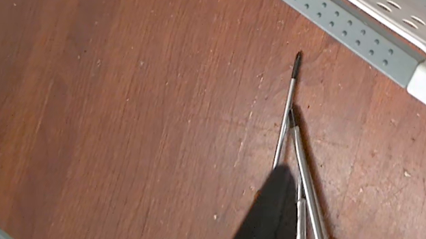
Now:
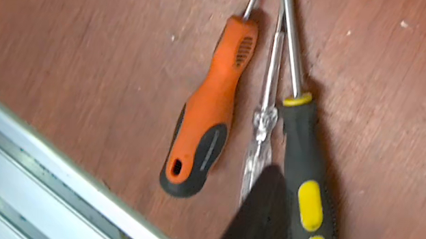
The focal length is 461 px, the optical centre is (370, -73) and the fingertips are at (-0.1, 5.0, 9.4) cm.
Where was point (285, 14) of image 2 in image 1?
[303, 182]
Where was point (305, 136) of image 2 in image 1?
out of view
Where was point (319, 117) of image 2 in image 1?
out of view
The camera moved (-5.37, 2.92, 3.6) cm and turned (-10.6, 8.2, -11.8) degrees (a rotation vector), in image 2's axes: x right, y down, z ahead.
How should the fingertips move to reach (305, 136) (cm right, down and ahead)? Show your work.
Match in image 1: out of view, so can't triangulate
Estimated depth ~ 21.8 cm
Right of the camera ~ -3.1 cm
Down from the camera ~ 9.3 cm
Offset = (right, down, depth) - fingertips = (-3.1, 9.3, 21.8) - (-0.1, 5.0, 9.4) = (-3.0, 4.3, 12.4) cm
Between the fingers? no
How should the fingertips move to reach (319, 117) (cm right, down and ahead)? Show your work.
Match in image 1: out of view, so can't triangulate
Estimated depth ~ 23.2 cm
Right of the camera ~ -2.5 cm
Down from the camera ~ 9.0 cm
Offset = (right, down, depth) - fingertips = (-2.5, 9.0, 23.2) - (-0.1, 5.0, 9.4) = (-2.4, 4.0, 13.8) cm
Between the fingers? no
